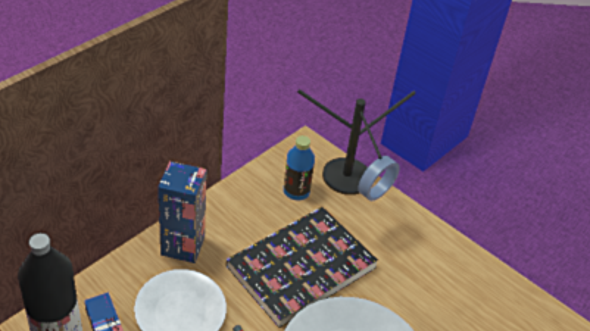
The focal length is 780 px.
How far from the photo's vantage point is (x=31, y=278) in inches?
47.46

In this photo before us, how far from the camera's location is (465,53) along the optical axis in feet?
8.682

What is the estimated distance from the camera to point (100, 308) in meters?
1.435

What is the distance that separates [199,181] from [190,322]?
10.40 inches

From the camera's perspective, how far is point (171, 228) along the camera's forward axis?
151.3cm

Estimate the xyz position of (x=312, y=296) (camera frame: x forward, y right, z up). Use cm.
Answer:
(152.0, 3.1, -24.8)

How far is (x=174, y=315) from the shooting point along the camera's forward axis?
1481 mm

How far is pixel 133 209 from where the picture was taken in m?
2.077

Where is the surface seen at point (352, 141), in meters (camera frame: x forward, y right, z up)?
(1.695, 0.121, 0.051)

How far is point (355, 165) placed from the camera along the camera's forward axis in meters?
1.797

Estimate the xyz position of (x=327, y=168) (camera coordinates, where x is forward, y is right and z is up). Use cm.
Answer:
(178.1, 7.1, -0.6)

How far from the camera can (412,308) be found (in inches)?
61.31

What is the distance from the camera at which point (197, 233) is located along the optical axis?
153.3 centimetres
